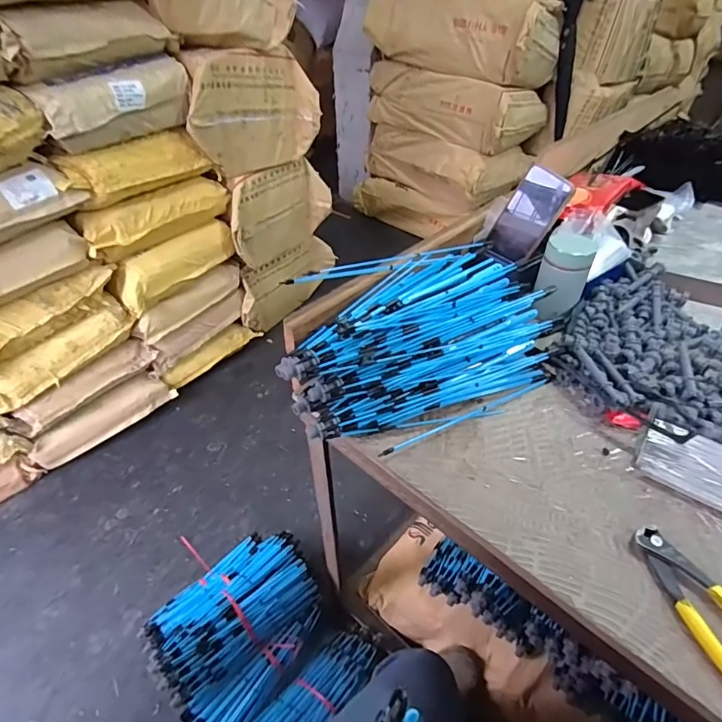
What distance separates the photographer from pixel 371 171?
2.325 meters

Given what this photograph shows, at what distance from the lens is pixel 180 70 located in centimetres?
116.8

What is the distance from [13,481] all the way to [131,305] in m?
0.570

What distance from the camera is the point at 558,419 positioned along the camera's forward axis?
1.785ft

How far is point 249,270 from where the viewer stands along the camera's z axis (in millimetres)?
1585

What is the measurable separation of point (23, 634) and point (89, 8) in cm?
139.3

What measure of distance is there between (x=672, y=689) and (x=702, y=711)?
0.021m

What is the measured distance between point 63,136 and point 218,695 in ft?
3.850

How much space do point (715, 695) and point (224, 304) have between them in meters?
1.467

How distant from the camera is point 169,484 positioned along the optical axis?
4.342 feet

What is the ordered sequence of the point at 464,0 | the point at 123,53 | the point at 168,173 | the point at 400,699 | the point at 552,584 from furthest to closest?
the point at 464,0 → the point at 168,173 → the point at 123,53 → the point at 552,584 → the point at 400,699

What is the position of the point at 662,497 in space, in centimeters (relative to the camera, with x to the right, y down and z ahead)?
(30.3, 13.8, 46.5)

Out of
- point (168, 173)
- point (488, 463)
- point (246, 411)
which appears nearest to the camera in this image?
point (488, 463)

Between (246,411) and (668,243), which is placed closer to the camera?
(668,243)

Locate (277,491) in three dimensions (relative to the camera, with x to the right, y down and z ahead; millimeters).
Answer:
(-233, 365, 1292)

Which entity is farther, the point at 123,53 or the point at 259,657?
the point at 123,53

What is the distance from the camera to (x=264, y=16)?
120.0 cm

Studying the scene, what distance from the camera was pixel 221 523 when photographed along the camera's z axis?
4.078 feet

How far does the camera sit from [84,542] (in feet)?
3.920

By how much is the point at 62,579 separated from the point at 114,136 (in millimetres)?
1085

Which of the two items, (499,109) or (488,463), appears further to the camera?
(499,109)

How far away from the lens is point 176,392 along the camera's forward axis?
151.7cm

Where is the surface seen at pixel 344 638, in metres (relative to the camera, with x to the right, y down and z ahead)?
(-0.032, 0.544, 0.906)
